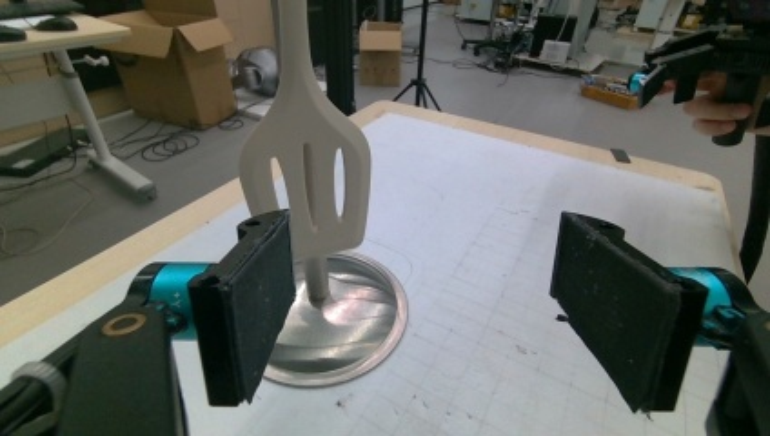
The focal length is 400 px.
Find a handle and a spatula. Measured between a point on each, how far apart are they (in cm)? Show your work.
Handle: at (741, 88), depth ≈ 35.2 cm
Spatula: at (306, 133), depth ≈ 23.6 cm
Offset across the image ≈ 37.3 cm
Depth offset = 35.2 - 23.6 = 11.6 cm
Straight-line distance = √(offset across the image² + depth offset²) = √(37.3² + 11.6²) = 39.1 cm
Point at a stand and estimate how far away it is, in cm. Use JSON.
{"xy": [418, 82], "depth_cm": 180.3}
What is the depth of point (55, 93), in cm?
150.0
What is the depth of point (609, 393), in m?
0.28
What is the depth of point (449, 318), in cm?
33.4
